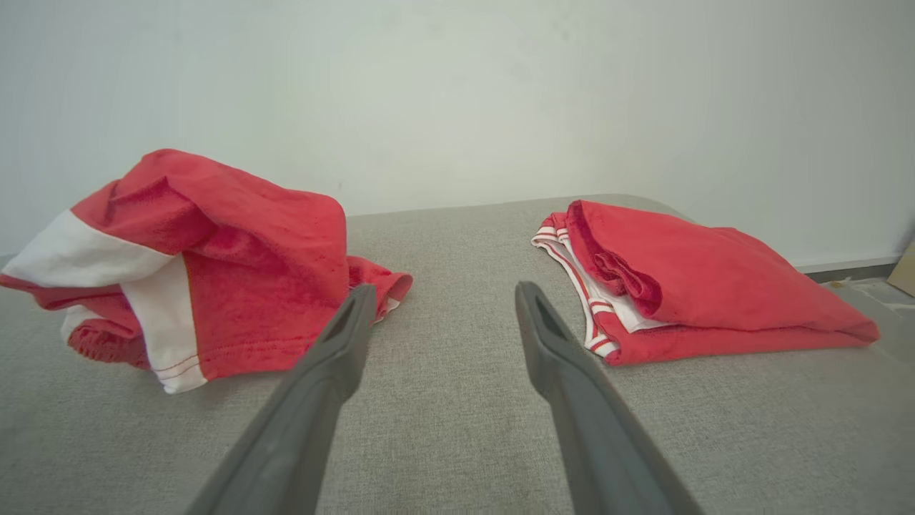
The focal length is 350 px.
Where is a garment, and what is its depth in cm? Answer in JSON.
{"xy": [195, 267], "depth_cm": 19.8}
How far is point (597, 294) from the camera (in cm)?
27.6
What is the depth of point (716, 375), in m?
0.22
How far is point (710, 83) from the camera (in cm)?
55.9
